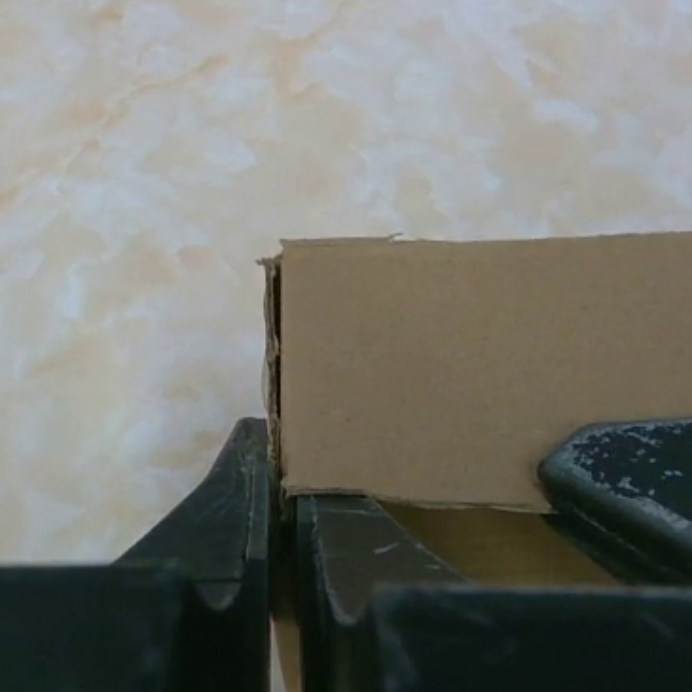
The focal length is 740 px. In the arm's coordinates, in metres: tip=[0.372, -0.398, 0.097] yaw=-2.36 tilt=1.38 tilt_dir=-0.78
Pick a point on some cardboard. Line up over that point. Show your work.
Cardboard: at (431, 366)
Spot straight below the gripper: (287, 439)
Offset right in the image: about 0.024 m
Offset up in the image: about -0.003 m
Image right, in the arm's axes = (cos(yaw), sin(yaw)) = (cos(-2.36), sin(-2.36)) = (-0.710, -0.704)
Image up, in the arm's axes = (-sin(yaw), cos(yaw)) = (0.704, -0.710)
Move = offset right * image right + offset up * image up = 0.024 * (-0.710, -0.704) + (-0.003) * (0.704, -0.710) = (-0.019, -0.015) m
Target = tip + move = (0.372, -0.398) + (-0.019, -0.015) = (0.353, -0.413) m
Length of the move = sqrt((-0.019)^2 + (-0.015)^2) = 0.024 m
Lined up already (within 0.02 m)? 0.024 >= 0.02, so no
